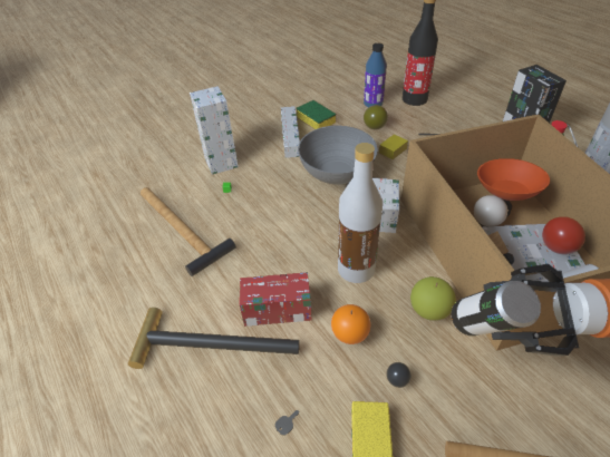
Query: Which one is less deep in the scene, the bottle seen at (359, 220) or the spot at pixel (242, 129)? Return JSON.
Result: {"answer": "bottle seen at (359, 220)"}
Query: Is the spot at pixel (415, 180) further back in the scene than the key seen at (286, 424)? Return JSON.
Result: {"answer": true}
Query: From this vantage point, how far off is the spot at pixel (361, 144) (centimetres)? Return JSON.
Result: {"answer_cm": 73.1}
Query: Estimate the distance that separates the key seen at (286, 424) and the bottle seen at (359, 220). Answer in centimetres. Return JSON.
Result: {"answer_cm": 34.8}
